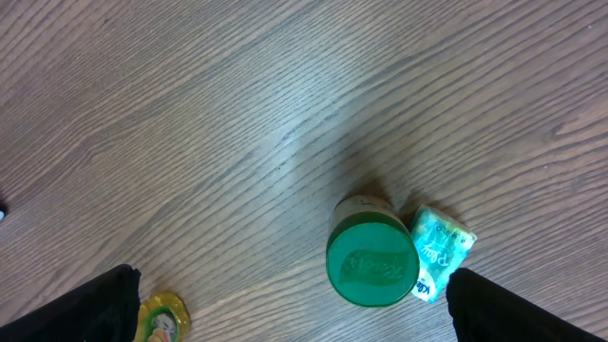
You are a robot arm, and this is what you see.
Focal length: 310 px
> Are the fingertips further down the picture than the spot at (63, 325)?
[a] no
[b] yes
[a]
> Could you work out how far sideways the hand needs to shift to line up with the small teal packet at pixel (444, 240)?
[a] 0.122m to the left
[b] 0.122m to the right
[b]
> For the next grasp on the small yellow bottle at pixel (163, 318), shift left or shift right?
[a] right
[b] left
[b]
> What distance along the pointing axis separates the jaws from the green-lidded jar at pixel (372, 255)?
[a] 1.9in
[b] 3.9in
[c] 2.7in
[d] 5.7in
[b]
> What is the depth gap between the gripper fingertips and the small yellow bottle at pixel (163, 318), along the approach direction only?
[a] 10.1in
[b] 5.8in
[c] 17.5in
[b]
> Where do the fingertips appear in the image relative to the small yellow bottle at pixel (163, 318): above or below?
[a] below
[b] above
[b]
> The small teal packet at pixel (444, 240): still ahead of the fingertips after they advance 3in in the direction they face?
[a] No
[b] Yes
[b]
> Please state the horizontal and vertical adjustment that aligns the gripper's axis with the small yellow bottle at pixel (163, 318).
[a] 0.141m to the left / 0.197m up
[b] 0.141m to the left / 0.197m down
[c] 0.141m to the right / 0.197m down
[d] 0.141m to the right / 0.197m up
[b]
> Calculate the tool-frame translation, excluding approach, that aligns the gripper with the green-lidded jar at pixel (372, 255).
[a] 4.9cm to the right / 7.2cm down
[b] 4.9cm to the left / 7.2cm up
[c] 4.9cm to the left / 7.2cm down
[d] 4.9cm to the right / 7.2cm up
[a]
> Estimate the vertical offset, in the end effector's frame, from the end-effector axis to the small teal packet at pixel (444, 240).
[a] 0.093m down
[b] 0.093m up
[a]
